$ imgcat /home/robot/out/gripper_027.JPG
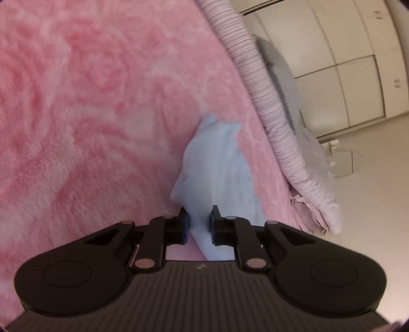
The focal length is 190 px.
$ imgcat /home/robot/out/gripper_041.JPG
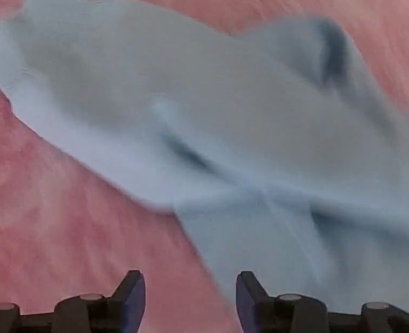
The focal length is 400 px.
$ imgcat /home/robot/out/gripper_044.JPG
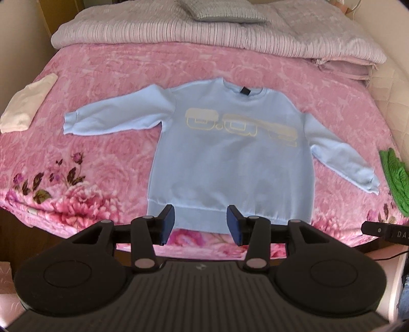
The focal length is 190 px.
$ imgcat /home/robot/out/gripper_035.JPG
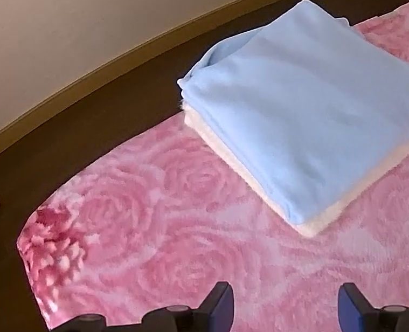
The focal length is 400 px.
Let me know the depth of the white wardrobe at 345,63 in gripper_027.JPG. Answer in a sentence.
The camera is 133.2 cm from the white wardrobe at 345,63 in gripper_027.JPG.
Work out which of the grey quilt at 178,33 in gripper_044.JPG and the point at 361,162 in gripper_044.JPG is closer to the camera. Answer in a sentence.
The point at 361,162 in gripper_044.JPG is closer to the camera.
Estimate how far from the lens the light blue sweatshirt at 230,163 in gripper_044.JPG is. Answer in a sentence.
That's 49.2 cm.
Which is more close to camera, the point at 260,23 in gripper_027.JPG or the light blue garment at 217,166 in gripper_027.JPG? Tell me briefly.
Looks like the light blue garment at 217,166 in gripper_027.JPG.
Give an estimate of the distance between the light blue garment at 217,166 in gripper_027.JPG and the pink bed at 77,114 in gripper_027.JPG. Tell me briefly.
approx 15.0 cm
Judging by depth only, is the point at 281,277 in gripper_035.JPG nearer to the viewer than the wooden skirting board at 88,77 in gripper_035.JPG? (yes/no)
yes
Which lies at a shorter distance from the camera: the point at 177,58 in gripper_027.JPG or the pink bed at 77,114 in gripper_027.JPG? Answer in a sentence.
The pink bed at 77,114 in gripper_027.JPG sits closer.
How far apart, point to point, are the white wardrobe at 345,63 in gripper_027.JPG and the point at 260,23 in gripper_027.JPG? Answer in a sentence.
It comes to 96.4 cm.
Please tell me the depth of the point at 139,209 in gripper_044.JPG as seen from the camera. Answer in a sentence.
I'd estimate 42.2 cm.
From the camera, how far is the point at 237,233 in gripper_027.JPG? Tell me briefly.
Looks like 8.6 cm.
